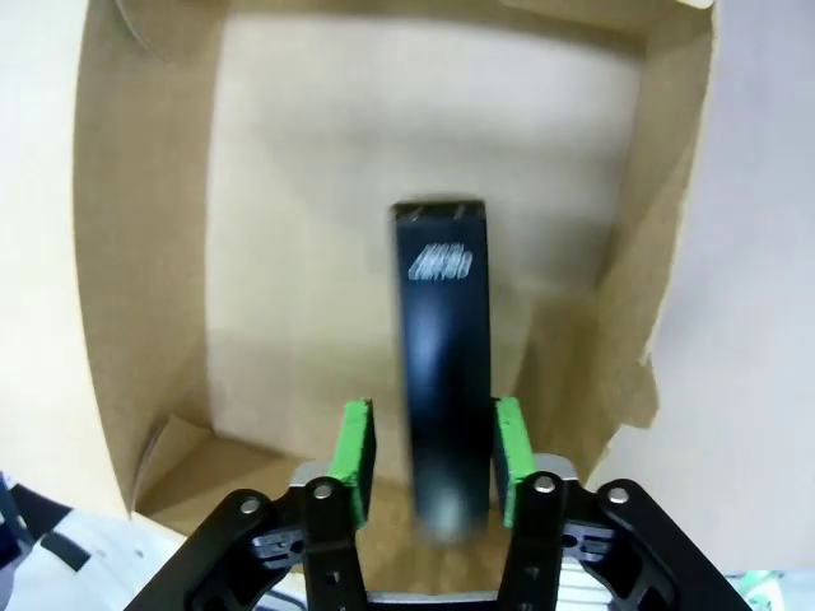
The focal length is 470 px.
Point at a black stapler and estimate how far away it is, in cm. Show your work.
Location: (439, 317)
Edge pixels: (403, 373), (489, 368)
Size in the image = sqrt((489 - 403)^2 + (373 - 368)^2) = 86 px
Actual size: about 2.9 cm
Depth = focal length * actual size / size in the image = 470 * 2.9 / 86 = 15.8 cm
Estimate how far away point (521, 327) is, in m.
0.198
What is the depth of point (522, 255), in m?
0.188
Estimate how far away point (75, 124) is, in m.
0.115
